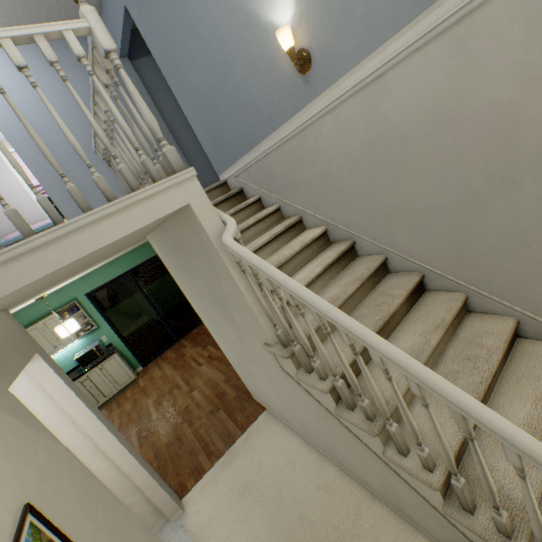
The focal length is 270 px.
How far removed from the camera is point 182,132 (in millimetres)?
4332

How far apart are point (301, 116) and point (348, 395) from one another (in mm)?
2043

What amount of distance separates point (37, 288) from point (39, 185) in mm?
4698

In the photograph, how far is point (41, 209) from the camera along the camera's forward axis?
5.11 m

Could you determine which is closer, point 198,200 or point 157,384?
point 198,200

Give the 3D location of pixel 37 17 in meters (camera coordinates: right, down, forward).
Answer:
(-2.66, -2.89, 3.08)

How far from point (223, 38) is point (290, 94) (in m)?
0.82

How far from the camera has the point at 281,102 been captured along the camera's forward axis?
2.22 metres

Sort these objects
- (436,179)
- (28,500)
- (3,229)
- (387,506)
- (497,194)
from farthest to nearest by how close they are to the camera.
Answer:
(3,229) → (387,506) → (436,179) → (497,194) → (28,500)

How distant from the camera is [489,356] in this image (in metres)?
1.65

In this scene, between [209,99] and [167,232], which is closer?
[167,232]

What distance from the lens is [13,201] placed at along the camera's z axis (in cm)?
491

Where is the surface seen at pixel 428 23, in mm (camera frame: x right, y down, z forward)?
(777, -1219, 1334)

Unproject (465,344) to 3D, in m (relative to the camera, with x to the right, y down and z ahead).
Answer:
(1.29, 0.49, 1.80)

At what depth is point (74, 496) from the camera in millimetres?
1328

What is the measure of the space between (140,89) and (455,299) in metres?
4.69

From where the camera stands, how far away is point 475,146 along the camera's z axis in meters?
1.46

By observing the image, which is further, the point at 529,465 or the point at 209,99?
the point at 209,99

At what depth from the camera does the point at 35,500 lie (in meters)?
1.09

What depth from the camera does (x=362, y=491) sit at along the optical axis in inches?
84.1

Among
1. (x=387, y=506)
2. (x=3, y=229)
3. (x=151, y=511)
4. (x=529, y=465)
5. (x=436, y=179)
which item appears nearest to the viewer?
(x=529, y=465)

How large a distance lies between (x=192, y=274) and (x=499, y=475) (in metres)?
2.32

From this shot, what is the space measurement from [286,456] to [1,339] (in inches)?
100
